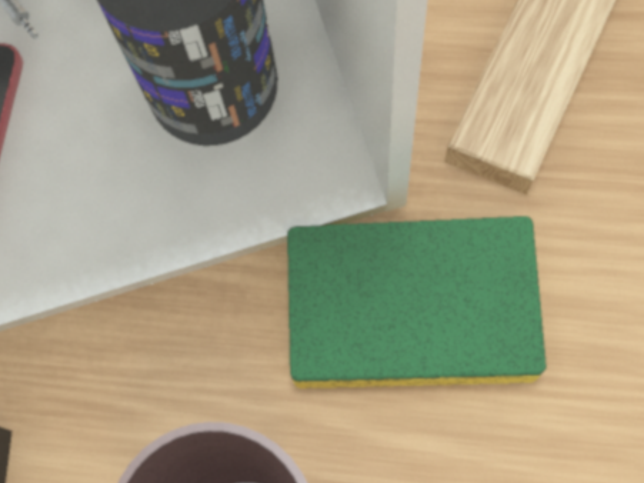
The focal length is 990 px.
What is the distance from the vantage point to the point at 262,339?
46.0 centimetres

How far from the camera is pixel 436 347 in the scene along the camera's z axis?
16.93 inches

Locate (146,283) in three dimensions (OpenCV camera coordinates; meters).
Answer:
(-0.084, 0.020, 0.468)

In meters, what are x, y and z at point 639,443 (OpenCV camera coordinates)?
(0.137, 0.088, 0.439)

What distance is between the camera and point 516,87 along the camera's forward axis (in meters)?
0.47

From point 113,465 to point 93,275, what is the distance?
0.09 m

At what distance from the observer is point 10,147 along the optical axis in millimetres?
486

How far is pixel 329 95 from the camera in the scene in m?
0.49

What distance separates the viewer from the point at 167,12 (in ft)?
1.19

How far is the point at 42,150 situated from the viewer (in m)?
0.48

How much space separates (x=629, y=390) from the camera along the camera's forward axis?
0.45 metres

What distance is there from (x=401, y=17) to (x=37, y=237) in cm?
24.0

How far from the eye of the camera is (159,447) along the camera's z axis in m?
0.34

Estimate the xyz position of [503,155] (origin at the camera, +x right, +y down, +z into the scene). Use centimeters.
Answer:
(8.2, -3.9, 45.9)
